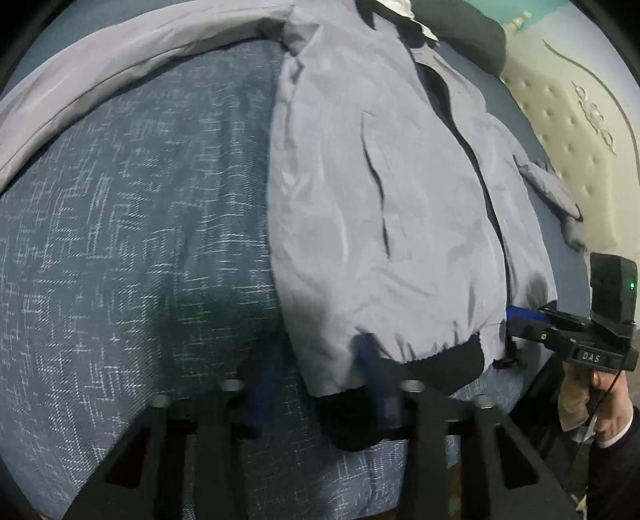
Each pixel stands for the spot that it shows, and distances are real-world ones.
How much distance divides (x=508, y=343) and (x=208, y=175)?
26.5 cm

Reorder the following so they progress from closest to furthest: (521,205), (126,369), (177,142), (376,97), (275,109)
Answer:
(126,369) < (177,142) < (275,109) < (376,97) < (521,205)

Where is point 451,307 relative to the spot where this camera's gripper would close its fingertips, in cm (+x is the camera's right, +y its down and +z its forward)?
(8.0, -1.4, 0.4)

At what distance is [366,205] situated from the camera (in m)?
0.125

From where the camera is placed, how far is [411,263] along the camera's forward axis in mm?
130

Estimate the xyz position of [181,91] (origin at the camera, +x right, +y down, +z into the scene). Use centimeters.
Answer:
(-8.7, -11.3, 10.4)

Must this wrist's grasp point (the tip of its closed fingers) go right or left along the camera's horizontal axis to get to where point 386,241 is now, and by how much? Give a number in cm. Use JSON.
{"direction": "right", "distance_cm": 3.5}

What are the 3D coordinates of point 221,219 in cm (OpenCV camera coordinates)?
(-4.4, -2.4, 10.2)

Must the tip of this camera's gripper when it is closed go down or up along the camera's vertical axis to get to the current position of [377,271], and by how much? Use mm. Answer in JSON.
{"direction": "up", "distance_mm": 36}

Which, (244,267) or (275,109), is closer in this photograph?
(244,267)

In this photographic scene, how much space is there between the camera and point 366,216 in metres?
0.123

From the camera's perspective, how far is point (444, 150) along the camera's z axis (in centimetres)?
17.9

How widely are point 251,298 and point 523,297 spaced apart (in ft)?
0.852

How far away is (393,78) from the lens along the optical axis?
18.1 centimetres

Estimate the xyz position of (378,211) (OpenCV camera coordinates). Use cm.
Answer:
(3.1, -3.3, 12.8)

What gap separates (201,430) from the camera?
5.1 centimetres

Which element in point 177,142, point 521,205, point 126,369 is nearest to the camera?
point 126,369

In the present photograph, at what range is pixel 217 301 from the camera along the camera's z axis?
95 millimetres

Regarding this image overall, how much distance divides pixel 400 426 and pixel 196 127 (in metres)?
0.159

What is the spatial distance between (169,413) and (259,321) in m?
0.054

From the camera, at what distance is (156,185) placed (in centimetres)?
9.1

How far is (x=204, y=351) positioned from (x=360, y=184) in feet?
0.369

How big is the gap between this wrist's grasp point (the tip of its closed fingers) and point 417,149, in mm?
154

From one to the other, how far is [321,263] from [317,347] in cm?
3.6

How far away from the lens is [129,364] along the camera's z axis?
73 mm

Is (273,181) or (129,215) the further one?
(273,181)
